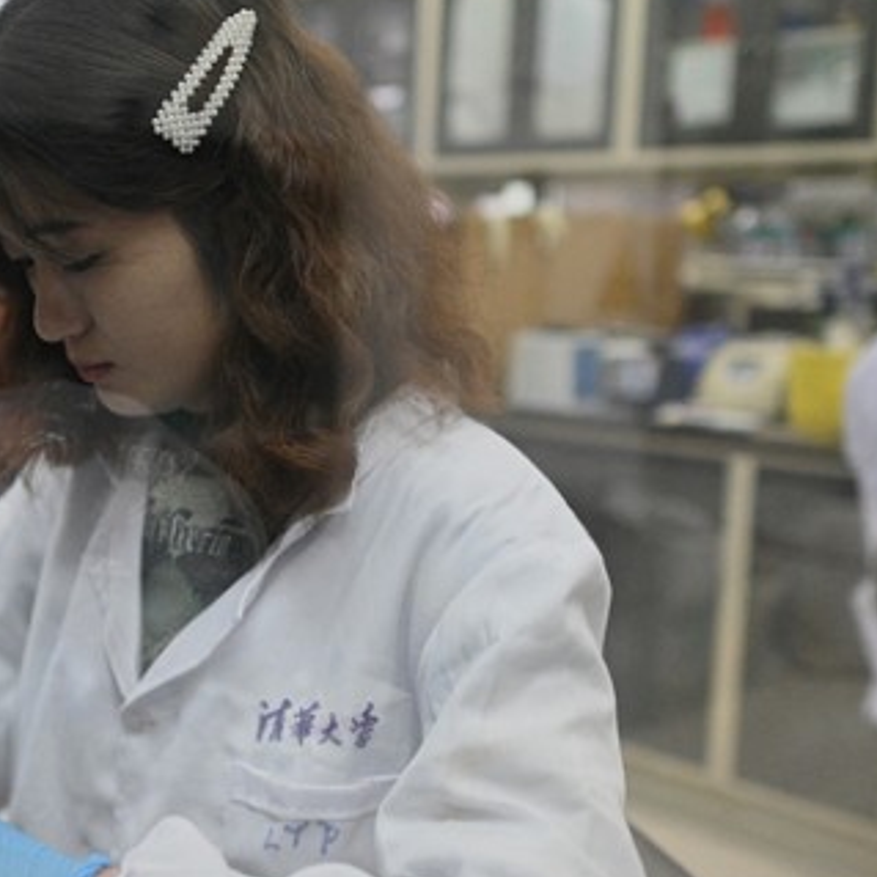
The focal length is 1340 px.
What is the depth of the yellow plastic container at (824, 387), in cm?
297.3
